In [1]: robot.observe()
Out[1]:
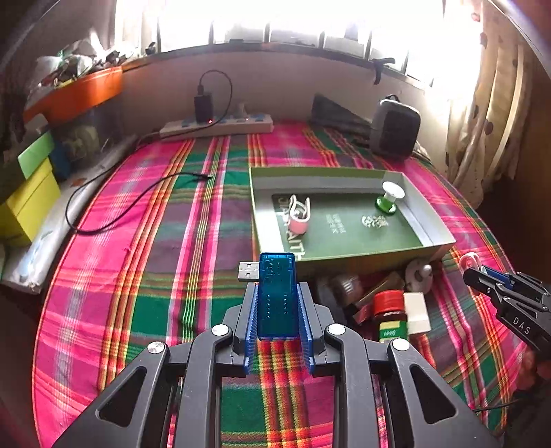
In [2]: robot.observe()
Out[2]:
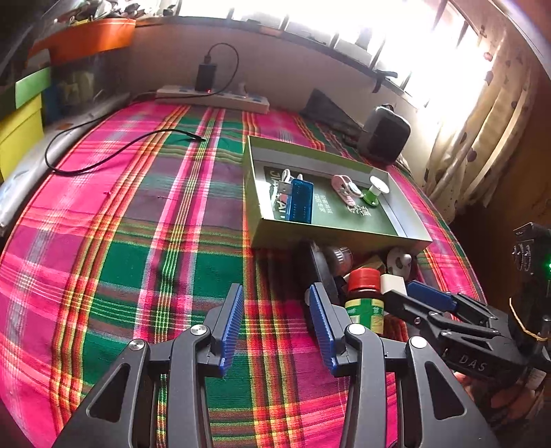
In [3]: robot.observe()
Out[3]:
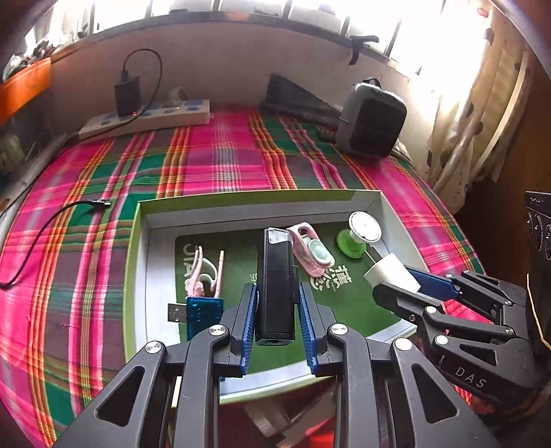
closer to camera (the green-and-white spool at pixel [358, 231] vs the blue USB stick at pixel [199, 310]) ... the blue USB stick
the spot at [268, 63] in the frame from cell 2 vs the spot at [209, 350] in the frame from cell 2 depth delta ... 342 millimetres
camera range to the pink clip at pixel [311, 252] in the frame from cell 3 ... 163 millimetres
